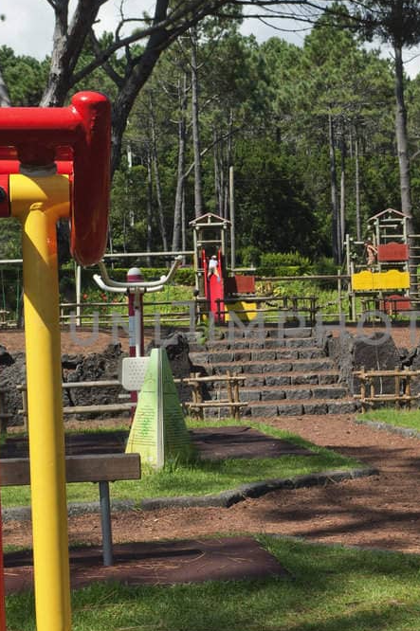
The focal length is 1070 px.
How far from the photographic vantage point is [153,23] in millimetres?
17389

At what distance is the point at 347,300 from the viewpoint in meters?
27.3

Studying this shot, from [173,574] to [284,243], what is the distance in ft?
168

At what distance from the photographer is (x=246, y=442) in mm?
10913

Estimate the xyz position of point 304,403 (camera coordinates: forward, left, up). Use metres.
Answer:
(14.48, -1.30, -1.19)

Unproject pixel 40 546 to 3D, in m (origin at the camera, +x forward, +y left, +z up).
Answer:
(1.93, 0.30, -0.41)

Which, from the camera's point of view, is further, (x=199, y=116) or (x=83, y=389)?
(x=199, y=116)

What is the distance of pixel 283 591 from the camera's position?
15.7ft

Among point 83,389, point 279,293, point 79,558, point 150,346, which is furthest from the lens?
point 279,293

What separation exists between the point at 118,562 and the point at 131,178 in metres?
48.5

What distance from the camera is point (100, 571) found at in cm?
539

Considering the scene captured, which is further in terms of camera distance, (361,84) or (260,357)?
(361,84)

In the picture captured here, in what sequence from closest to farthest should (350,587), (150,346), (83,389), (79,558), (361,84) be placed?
(350,587) → (79,558) → (83,389) → (150,346) → (361,84)

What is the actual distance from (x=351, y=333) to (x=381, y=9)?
529cm

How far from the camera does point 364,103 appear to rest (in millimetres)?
51055

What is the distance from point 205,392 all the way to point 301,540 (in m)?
8.73

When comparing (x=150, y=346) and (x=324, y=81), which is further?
(x=324, y=81)

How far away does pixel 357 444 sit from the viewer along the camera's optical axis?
10896 mm

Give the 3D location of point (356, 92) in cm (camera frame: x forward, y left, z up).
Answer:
(5087, -700, 1069)

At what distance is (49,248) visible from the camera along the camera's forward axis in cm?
201

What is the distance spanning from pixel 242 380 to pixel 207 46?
36.4 metres

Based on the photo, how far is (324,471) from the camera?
27.6 ft

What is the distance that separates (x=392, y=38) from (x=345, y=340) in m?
5.26
